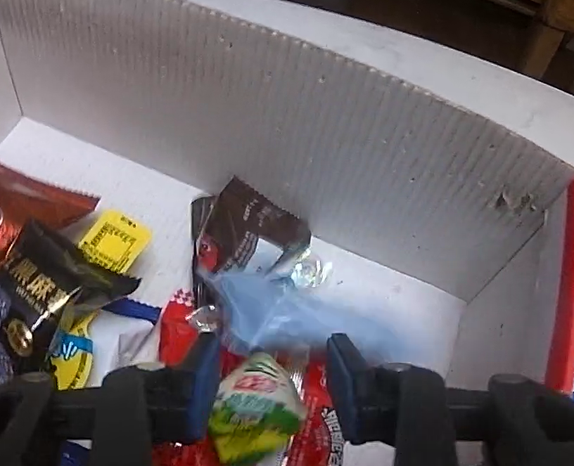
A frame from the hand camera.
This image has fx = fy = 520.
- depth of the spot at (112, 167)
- 272 mm
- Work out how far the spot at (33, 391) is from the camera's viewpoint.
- 82 mm
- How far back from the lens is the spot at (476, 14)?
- 1714 mm
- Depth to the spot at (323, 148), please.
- 217 mm
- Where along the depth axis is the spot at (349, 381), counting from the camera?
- 108 mm
